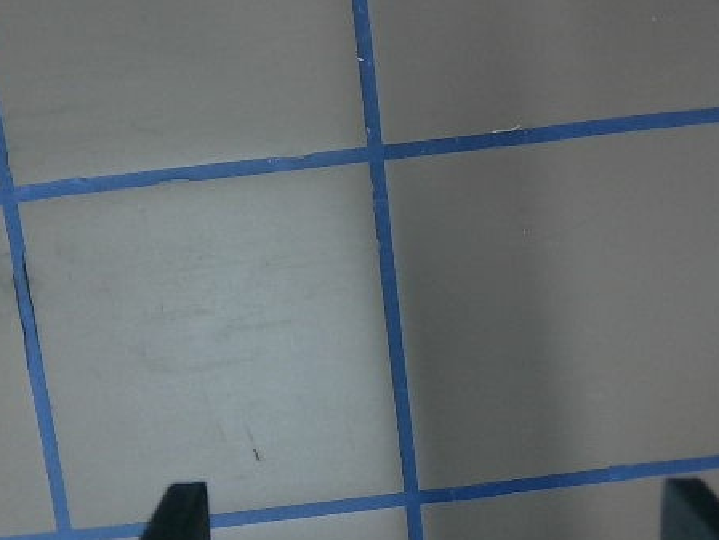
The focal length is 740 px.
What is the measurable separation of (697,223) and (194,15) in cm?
35.4

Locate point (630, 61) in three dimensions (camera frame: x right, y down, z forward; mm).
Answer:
(174, -134, 466)

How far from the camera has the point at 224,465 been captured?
20.33 inches

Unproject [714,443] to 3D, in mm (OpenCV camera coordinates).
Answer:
(245, 119, 513)

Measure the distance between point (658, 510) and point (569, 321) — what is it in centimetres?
15.1

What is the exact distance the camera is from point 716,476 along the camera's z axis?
51.7 cm

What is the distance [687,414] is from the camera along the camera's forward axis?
1.671 ft

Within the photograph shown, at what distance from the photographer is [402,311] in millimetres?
497

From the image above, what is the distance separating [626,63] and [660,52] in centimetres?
2.3

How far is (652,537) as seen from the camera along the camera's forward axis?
1.724ft

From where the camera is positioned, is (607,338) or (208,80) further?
(607,338)

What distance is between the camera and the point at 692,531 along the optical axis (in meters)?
0.133

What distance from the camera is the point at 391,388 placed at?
50.6 cm

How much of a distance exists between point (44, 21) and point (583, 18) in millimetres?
342

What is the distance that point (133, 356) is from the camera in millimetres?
502

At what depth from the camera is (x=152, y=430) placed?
0.512 metres

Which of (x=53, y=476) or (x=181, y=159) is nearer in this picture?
(x=181, y=159)

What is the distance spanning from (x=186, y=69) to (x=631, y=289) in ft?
1.067

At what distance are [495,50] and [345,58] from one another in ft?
0.316

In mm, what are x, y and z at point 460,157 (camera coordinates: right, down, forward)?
(66, -73, 478)

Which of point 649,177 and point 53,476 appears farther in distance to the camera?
point 53,476
